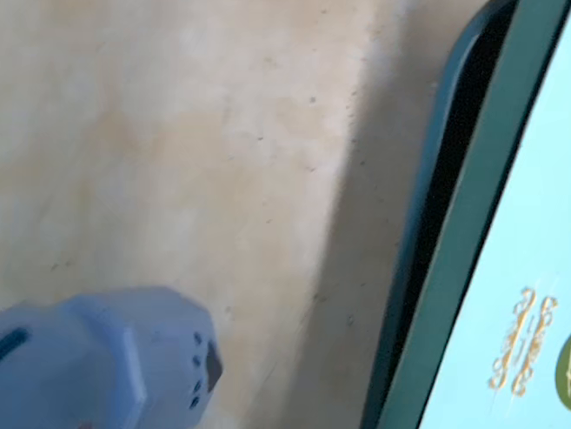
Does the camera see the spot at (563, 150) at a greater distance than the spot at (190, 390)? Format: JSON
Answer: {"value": false}
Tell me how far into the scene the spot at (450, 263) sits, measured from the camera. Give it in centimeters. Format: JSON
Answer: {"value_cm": 15.1}
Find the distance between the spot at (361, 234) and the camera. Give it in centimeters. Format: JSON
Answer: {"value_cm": 25.5}
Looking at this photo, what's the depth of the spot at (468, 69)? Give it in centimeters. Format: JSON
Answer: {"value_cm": 17.4}
